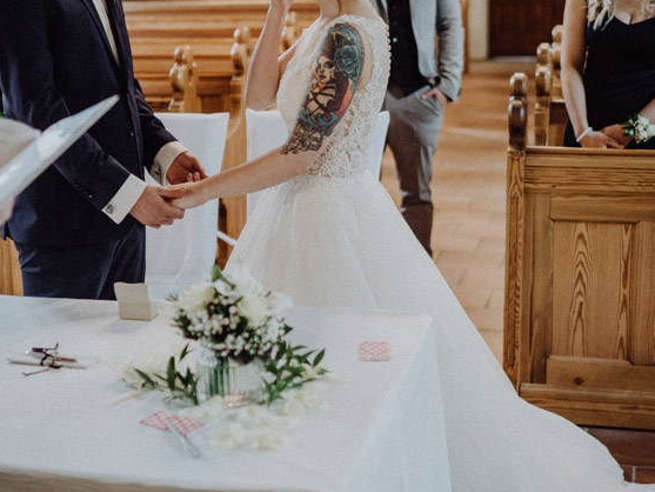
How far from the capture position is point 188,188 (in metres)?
2.52

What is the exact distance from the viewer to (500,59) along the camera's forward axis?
1316 cm

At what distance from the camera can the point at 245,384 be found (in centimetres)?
183

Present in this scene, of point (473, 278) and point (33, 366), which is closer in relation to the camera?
point (33, 366)

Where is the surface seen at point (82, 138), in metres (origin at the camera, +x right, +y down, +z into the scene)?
(-0.53, -0.23, 2.54)

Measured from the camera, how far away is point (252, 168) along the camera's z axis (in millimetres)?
2481

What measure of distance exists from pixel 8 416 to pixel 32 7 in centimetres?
108

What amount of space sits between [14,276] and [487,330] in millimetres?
1766

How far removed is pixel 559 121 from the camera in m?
4.54

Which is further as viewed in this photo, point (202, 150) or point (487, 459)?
point (202, 150)

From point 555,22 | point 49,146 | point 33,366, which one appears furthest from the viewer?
point 555,22

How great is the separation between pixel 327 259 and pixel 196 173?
0.43 m

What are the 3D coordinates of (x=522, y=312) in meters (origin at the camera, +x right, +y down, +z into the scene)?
(0.58, 0.20, 3.65)

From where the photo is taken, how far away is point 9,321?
7.38 ft

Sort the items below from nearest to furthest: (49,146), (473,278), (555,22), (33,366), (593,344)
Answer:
(49,146) < (33,366) < (593,344) < (473,278) < (555,22)

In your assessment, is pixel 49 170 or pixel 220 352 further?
pixel 49 170

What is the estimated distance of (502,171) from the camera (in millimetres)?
7593

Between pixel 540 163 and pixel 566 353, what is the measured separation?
59cm

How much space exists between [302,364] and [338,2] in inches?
36.1

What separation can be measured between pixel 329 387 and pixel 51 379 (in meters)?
0.46

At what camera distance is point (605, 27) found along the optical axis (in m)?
3.76

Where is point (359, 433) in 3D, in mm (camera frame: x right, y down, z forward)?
(44, 267, 1725)

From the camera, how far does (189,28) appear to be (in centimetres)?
624
